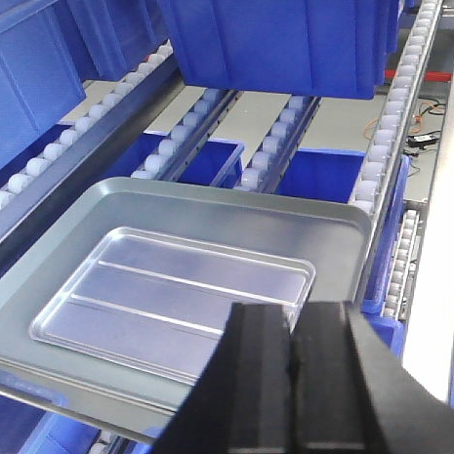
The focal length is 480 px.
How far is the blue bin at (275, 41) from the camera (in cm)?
70.8
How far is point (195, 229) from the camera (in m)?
0.521
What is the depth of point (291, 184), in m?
1.444
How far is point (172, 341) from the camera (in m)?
0.407
